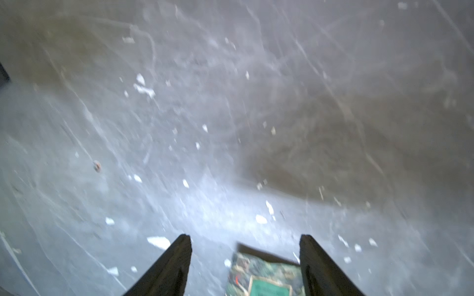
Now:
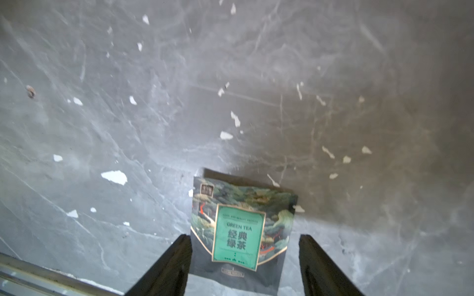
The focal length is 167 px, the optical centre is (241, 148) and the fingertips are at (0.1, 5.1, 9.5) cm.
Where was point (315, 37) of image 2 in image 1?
[333, 157]
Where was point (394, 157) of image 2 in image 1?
[394, 249]
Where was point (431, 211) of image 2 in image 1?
[425, 294]
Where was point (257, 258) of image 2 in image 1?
out of view
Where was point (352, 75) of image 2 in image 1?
[361, 186]
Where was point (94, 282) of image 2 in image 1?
out of view
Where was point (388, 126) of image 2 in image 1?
[388, 225]
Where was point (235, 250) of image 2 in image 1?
out of view
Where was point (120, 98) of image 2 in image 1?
[175, 180]
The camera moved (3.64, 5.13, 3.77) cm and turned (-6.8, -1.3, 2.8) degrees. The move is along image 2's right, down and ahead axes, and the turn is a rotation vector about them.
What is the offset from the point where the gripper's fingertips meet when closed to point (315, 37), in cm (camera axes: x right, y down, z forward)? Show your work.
In image 1: (333, 157)
Lens distortion: small
Without the rotation = (333, 157) rotated by (6.8, 1.3, -2.8) degrees = (338, 132)
Parallax in y = 132 - 37 = 95 px
Pixels from centre = 132 - 148 = -16 px
Depth = (focal length × move down - pixels from centre × move ahead) / parallax = (167 × 5.13 - (-16) × 3.77) / 95 = (856.71 - (-60.32)) / 95 = 917.03 / 95 = 9.7 cm
Right of the camera ≈ 4.2 cm
Down from the camera ≈ -6.0 cm
Offset = (right, down, depth) - fingertips = (4.2, -6.0, 9.7) - (0.1, 5.1, 9.5) = (4.1, -11.1, 0.2) cm
If I closed now, would that point be between the fingertips? no
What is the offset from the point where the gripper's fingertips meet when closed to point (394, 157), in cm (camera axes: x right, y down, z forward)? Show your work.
In image 1: (394, 249)
Lens distortion: small, but non-square pixels can throw off triangulation
Depth by eye ≈ 10.9 cm
Right of the camera = (x - centre x) × depth / focal length = (394 - 241) × 10.9 / 167 = 10.0 cm
Down from the camera = (y - centre y) × depth / focal length = (157 - 148) × 10.9 / 167 = 0.6 cm
Offset = (right, down, depth) - fingertips = (10.0, 0.6, 10.9) - (0.1, 5.1, 9.5) = (9.9, -4.5, 1.4) cm
If I closed now, would that point be between the fingertips? no
